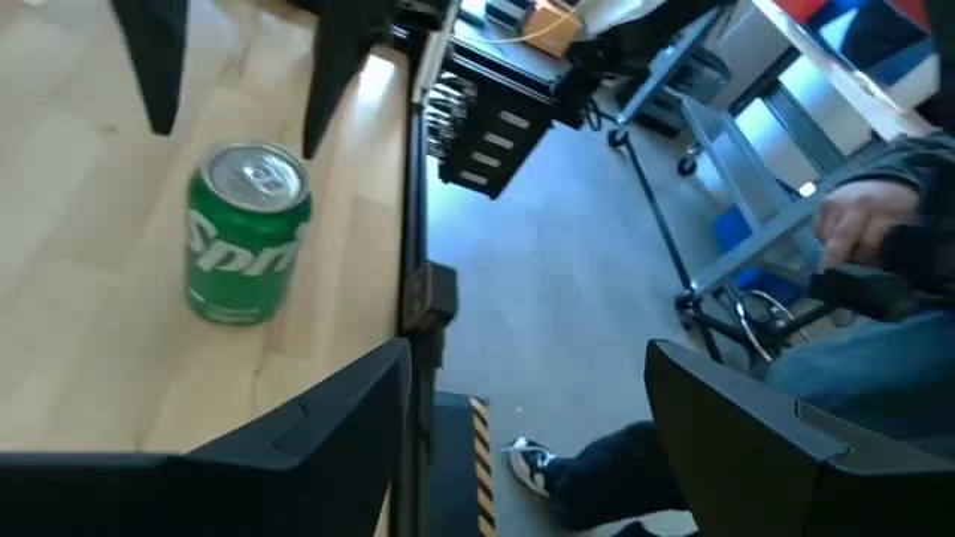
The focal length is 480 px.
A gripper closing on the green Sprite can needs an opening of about 6cm.
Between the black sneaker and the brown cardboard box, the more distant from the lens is the brown cardboard box.
